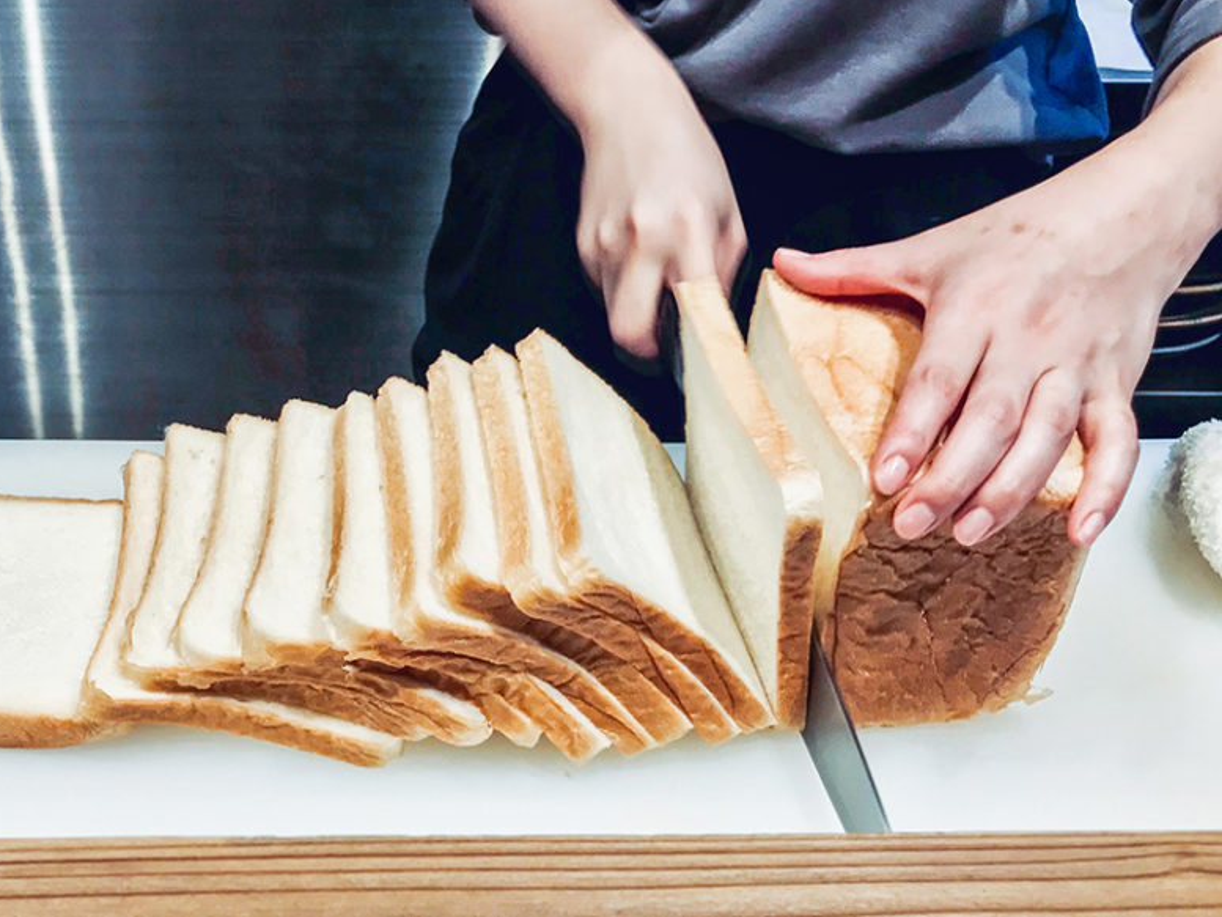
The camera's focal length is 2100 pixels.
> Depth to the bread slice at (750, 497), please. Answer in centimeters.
Its depth is about 67.6 centimeters.
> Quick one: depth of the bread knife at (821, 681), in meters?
About 0.674 meters.
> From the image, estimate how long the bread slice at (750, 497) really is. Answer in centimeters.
14.7 centimeters end to end.
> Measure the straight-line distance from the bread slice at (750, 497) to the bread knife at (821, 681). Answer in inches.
Straight line: 2.5 inches.
